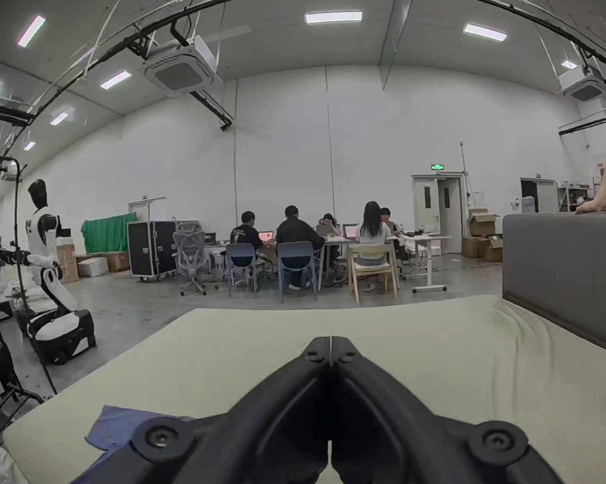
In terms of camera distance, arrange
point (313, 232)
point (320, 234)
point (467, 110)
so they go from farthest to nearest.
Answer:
point (467, 110)
point (320, 234)
point (313, 232)

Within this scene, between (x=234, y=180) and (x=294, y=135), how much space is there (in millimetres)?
2007

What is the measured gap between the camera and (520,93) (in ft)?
16.095

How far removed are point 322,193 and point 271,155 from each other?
170.6 cm

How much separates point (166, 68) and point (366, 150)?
486.3 cm

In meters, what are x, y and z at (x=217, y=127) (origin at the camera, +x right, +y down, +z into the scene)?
(-2.509, -3.229, 6.290)

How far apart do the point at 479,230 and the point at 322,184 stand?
418.3 cm

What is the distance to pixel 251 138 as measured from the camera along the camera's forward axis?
618.5 cm

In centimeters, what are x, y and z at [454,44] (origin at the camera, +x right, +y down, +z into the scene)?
(374.7, -516.3, 406.4)

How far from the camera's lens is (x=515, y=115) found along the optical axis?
198.80 inches

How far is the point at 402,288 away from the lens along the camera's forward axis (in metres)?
3.390

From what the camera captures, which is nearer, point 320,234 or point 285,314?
point 285,314

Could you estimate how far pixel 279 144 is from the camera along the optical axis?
6.100 m

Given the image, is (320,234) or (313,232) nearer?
(313,232)

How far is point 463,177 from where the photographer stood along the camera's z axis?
5527 millimetres

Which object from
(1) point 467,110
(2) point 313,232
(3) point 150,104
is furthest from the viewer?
(3) point 150,104

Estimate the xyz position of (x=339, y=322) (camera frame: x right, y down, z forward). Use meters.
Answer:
(0.183, 0.422, 1.217)

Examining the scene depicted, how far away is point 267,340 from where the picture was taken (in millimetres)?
1075

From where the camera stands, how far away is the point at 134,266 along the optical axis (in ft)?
15.078

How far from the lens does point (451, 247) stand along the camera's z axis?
5.981 metres

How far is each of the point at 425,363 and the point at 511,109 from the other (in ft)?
28.950

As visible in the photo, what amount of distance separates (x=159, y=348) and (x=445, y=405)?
1164mm
